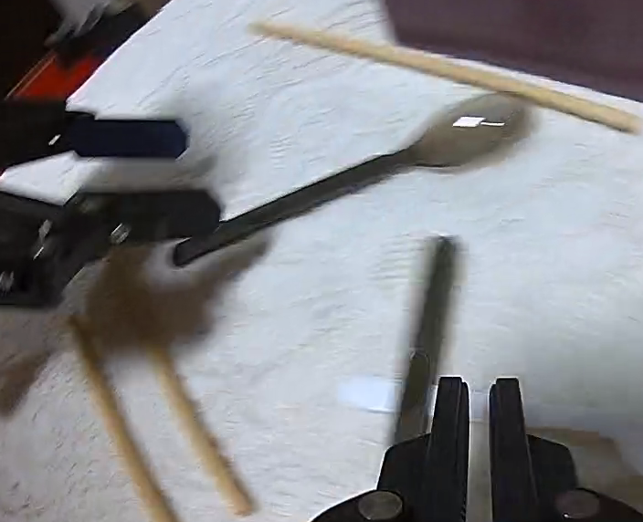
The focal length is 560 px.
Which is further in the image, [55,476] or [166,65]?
[166,65]

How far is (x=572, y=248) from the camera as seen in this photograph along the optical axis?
0.583ft

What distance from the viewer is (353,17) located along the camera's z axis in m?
0.296

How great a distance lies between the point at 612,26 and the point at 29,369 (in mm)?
305

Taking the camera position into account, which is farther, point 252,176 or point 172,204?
point 252,176

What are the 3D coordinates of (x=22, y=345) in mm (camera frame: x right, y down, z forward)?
(-163, 44, 268)

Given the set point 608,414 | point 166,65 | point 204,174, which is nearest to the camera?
point 608,414

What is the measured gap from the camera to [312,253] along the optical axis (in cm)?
22.0

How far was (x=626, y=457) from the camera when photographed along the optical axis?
13.8cm

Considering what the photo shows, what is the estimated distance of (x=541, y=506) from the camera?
75 millimetres

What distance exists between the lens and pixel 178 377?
21.6 cm

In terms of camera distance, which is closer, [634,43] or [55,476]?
[634,43]

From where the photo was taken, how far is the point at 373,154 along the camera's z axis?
23.5cm

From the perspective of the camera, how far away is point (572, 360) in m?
0.159

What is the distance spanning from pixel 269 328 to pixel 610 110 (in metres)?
0.157

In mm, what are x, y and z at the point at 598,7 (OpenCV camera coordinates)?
(97, -95, 173)

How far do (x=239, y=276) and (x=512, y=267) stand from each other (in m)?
0.109

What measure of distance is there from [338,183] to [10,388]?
0.657 ft

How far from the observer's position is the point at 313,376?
193 millimetres

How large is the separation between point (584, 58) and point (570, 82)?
0.055ft

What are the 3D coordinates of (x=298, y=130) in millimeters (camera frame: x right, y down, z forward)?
(-12, -61, 262)

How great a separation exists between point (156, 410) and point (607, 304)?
0.563ft

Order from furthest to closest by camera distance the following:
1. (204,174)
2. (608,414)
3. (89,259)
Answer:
(204,174)
(89,259)
(608,414)
